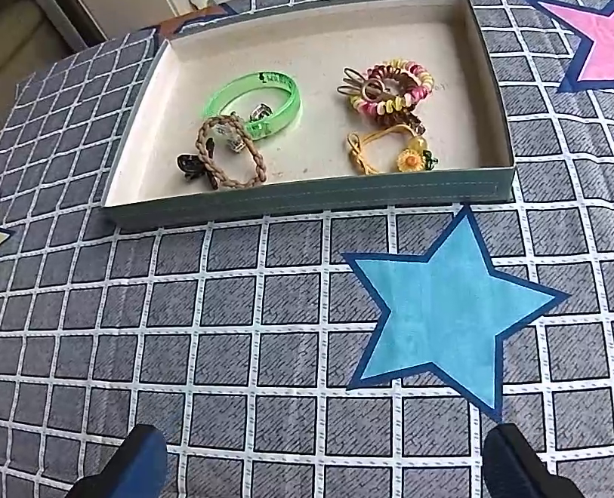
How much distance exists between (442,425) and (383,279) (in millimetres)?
95

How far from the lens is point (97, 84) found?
0.48 metres

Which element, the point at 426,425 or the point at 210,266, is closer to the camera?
the point at 426,425

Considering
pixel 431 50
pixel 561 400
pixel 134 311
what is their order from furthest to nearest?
pixel 431 50 > pixel 134 311 > pixel 561 400

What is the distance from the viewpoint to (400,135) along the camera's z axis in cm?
32.5

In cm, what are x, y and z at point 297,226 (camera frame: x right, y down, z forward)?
(-0.7, -1.5, 31.4)

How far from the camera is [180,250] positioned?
32.9 centimetres

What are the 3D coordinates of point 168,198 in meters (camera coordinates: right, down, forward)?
(-0.095, -0.036, 0.309)

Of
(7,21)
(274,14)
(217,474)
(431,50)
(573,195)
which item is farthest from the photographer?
(7,21)

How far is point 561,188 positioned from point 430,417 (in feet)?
0.58

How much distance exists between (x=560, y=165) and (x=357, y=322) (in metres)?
0.18

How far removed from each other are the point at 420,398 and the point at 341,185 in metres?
0.14

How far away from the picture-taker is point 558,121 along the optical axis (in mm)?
301

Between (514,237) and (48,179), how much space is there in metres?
0.43

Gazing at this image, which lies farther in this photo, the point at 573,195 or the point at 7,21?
the point at 7,21

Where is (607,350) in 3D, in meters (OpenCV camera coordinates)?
(0.174, 0.054, 0.223)

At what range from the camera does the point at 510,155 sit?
0.27m

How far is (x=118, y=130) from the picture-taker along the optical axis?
423 millimetres

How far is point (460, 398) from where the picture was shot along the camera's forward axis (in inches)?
9.27

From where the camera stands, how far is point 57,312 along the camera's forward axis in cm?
33.8

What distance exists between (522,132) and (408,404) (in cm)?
21.1

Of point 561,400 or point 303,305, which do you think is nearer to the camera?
point 561,400

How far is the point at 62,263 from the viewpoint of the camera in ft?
1.19
